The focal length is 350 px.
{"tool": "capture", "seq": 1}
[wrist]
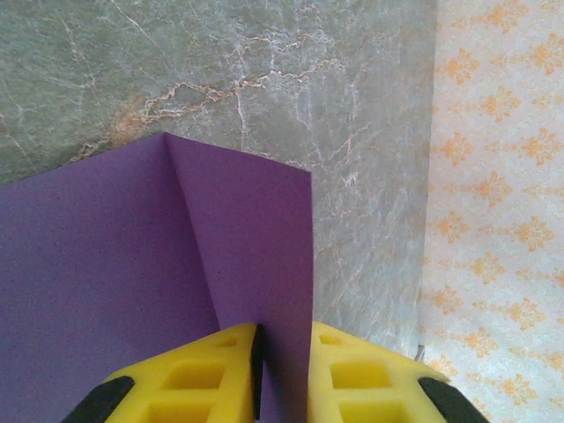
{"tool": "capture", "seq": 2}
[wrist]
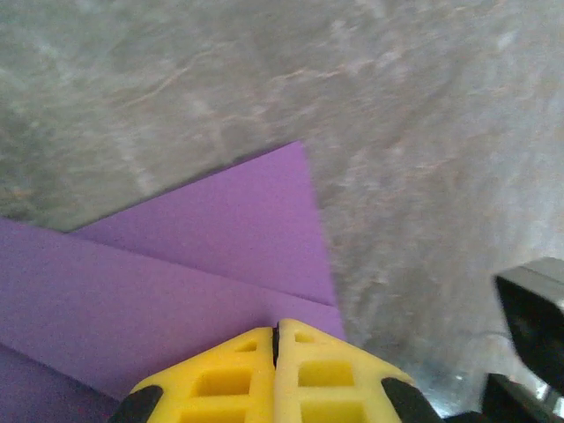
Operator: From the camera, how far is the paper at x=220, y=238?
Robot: 85 mm
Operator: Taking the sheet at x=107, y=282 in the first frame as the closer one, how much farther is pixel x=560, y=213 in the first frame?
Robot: 421 mm
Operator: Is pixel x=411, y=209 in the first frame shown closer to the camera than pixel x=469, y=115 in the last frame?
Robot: no
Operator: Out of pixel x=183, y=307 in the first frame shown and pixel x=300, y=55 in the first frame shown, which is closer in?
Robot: pixel x=183, y=307 in the first frame shown
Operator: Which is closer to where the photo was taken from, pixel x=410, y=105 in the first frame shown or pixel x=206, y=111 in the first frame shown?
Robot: pixel x=206, y=111 in the first frame shown
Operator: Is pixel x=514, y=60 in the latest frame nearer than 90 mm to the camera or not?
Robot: no
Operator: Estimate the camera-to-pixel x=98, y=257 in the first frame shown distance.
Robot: 108 mm
